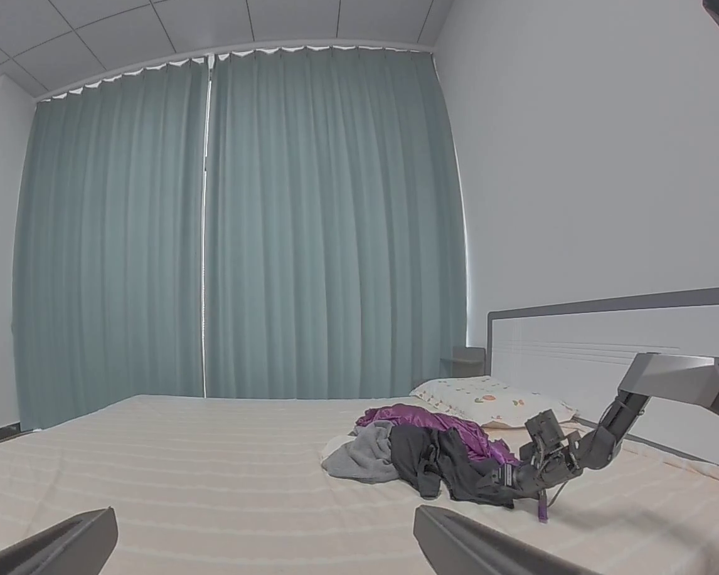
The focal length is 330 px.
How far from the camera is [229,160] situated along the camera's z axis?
6.684 ft

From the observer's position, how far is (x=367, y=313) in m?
2.054

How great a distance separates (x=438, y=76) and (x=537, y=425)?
2687 millimetres

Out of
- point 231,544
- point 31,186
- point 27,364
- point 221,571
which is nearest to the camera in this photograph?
point 221,571

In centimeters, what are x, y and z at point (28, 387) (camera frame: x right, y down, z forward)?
(-244.1, 64.5, 153.1)

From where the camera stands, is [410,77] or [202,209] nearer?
[202,209]

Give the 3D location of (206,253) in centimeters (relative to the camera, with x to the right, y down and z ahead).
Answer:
(-94.8, -24.3, 192.1)

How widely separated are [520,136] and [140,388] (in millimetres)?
2624

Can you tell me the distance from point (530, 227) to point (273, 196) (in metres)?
1.460

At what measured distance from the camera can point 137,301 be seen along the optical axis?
1794 mm

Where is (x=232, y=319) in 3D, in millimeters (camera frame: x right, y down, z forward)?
(-774, 183, 1895)

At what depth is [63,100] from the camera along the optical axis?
75.15 inches

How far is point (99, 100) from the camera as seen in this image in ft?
6.417

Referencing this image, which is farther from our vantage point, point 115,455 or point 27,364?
point 27,364

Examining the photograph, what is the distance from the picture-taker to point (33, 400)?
152.5cm

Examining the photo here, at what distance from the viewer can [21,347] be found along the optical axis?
156.1cm

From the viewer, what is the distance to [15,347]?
61.01 inches

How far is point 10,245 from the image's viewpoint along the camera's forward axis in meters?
1.612

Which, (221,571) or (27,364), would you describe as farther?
(27,364)

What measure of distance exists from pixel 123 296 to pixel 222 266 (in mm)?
717

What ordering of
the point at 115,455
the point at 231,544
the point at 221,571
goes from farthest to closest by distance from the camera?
1. the point at 115,455
2. the point at 231,544
3. the point at 221,571

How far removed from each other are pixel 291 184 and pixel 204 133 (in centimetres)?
73.7

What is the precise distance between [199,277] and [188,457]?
143.3 cm
